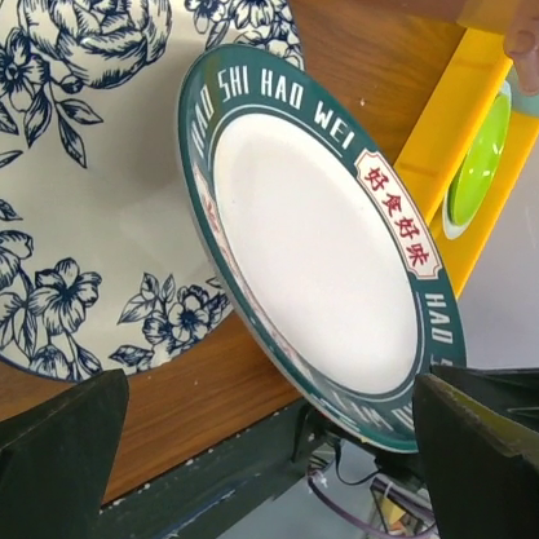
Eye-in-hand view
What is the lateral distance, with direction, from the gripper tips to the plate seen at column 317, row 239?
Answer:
2.0 centimeters to the right
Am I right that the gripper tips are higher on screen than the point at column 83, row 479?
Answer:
yes
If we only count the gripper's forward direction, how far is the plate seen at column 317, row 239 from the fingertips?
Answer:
10.4 centimeters
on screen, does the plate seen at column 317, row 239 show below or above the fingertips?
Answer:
above
